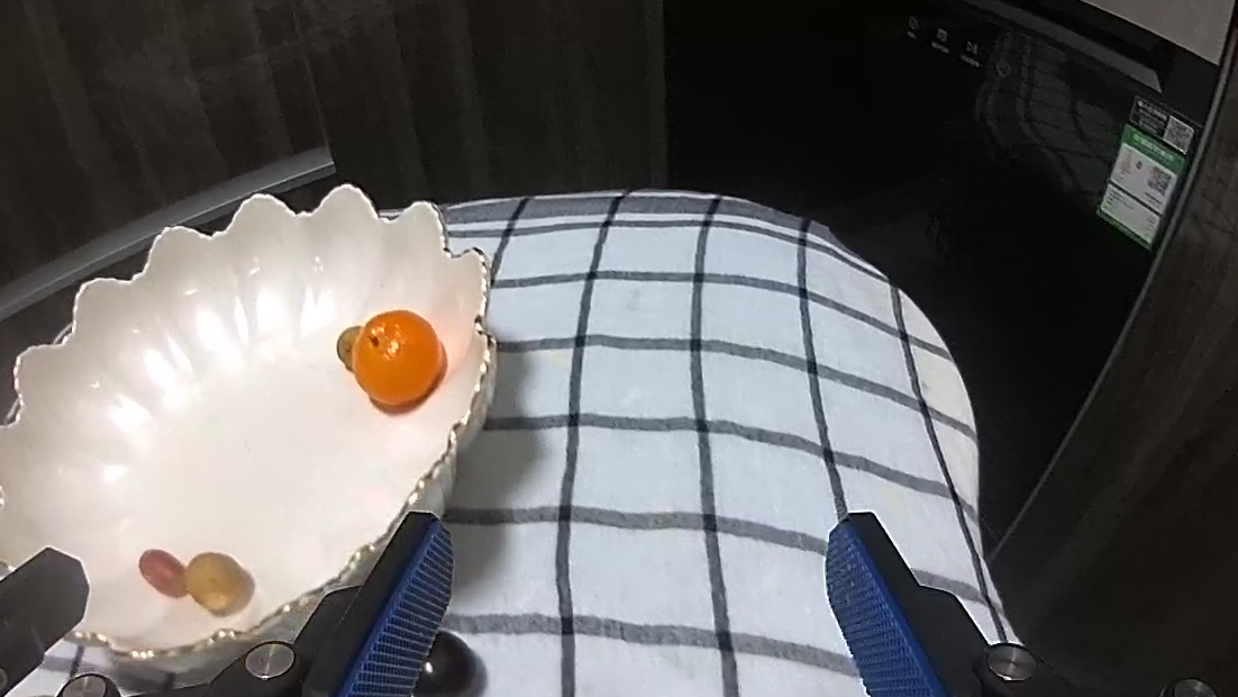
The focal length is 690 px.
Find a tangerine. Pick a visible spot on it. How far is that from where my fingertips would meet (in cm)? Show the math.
Where the fingertips would meet: pixel (643, 527), depth ≈ 12.9 cm
Tangerine: pixel (397, 356), depth ≈ 31.0 cm
Forward = object depth - fingertip depth = 31.0 - 12.9 = 18.1 cm
Right of the fingertips ≈ -11.3 cm
Down from the fingertips ≈ -2.7 cm
Total distance = sqrt(forward^2 + right^2 + down^2) = sqrt(18.1^2 + (-11.3)^2 + (-2.7)^2) = 21.5 cm
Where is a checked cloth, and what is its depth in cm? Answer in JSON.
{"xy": [720, 371], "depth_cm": 34.2}
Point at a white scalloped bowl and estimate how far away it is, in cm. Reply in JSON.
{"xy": [102, 438], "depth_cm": 29.7}
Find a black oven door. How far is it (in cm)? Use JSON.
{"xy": [911, 101], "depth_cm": 48.1}
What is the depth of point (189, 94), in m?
0.564
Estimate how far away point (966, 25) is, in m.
0.400
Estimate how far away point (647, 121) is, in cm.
87.2
